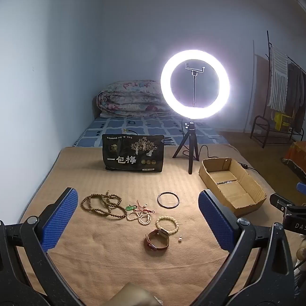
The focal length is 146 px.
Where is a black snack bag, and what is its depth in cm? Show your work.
Location: (133, 153)
Opposite edges: (102, 152), (163, 153)
Apparent span = √((163 - 102)² + (153 - 152)²) = 61 px
Real span ≈ 23.7 cm
Depth = focal length × real span / apparent span = 146 × 23.7 / 61 = 56.7 cm
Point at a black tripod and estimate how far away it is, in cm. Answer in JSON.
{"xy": [190, 150], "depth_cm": 56.5}
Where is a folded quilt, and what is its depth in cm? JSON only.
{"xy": [131, 99], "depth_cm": 123.1}
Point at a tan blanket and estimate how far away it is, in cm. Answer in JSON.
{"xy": [101, 259], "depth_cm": 26.4}
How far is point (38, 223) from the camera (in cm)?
6.2
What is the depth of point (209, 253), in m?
0.26
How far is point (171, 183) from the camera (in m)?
0.51
